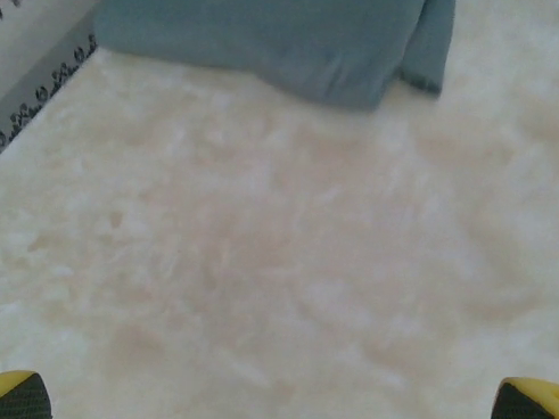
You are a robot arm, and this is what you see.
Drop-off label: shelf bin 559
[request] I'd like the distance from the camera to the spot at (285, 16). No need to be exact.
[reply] roughly 351 mm
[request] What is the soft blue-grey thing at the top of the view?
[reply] It looks like a piece of folded fabric, though I can't tell exactly what kind of item it is.
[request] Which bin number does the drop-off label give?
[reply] Bin 559
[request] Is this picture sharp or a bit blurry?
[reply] It's rather soft and blurry, with little fine detail on the mottled surface.
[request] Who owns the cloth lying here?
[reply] The photo can't tell me who owns the cloth.
